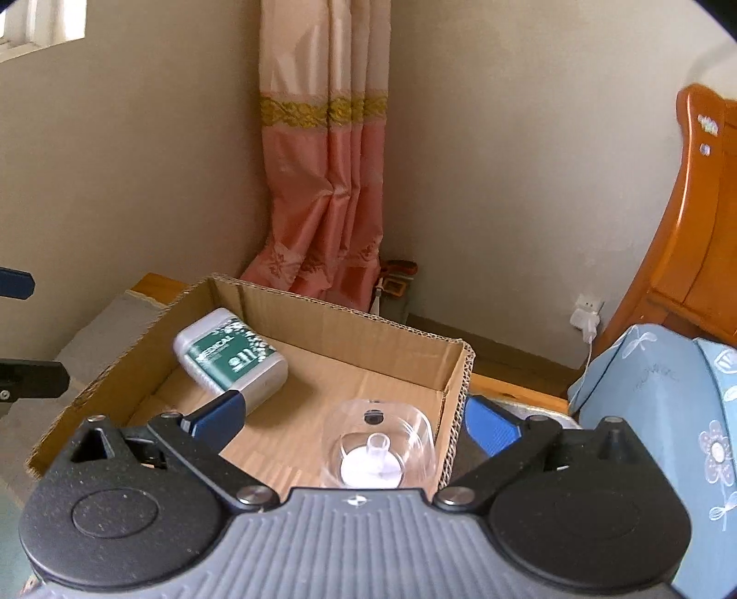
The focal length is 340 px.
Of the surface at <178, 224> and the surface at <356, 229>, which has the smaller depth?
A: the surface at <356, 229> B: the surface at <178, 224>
B
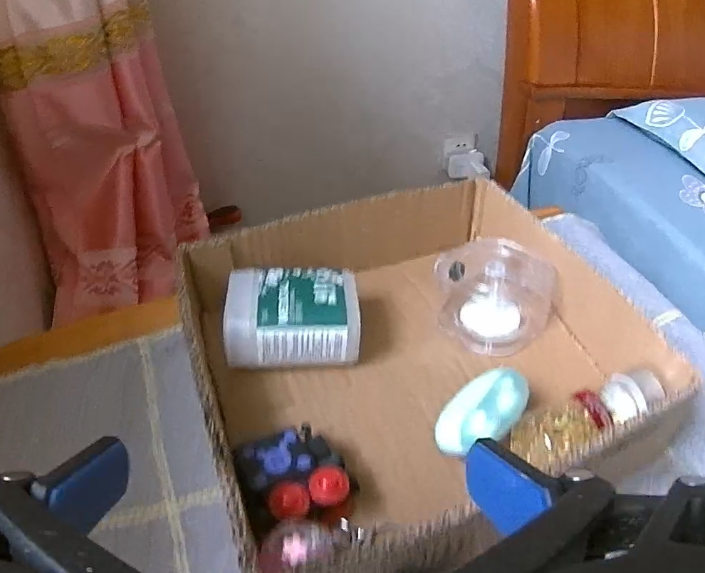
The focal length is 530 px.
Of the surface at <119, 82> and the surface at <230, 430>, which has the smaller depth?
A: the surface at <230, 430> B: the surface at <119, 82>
A
